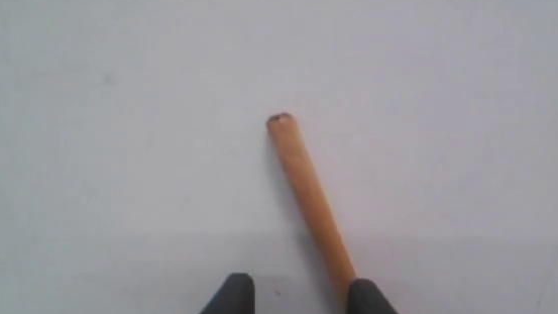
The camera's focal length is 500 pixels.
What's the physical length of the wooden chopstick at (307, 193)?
About 50 millimetres, I think.
